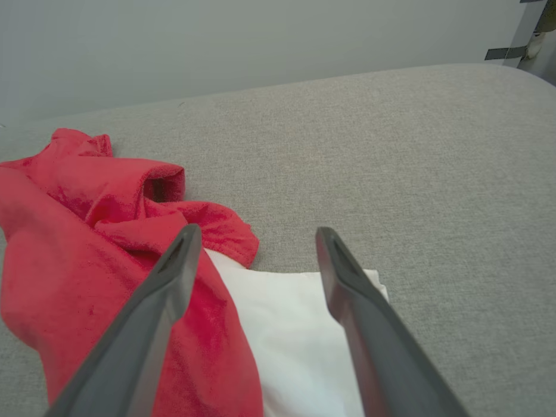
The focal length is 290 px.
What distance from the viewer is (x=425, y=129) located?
0.953 ft

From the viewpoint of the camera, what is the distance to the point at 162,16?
0.498 metres

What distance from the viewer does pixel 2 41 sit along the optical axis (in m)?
0.520

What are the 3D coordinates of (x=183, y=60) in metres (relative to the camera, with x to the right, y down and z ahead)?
(-0.186, -0.295, 0.558)

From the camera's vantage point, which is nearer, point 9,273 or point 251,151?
point 9,273

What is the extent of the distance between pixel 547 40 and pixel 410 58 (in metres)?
1.326

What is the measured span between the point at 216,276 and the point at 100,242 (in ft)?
0.225

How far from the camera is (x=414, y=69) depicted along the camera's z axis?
402mm

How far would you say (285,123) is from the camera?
315mm

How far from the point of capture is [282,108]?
34.2 centimetres

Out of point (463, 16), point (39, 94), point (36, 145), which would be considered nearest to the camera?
point (36, 145)

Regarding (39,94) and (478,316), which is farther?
(39,94)

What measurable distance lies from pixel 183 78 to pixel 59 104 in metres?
0.326

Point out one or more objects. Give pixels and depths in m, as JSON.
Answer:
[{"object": "red cloth", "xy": [81, 249], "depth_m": 0.149}]

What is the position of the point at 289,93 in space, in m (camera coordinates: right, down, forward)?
(0.015, -0.147, 0.375)

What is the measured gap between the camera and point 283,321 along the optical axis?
17.6 centimetres

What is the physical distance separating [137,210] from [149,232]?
24 mm

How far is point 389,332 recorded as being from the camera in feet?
0.230
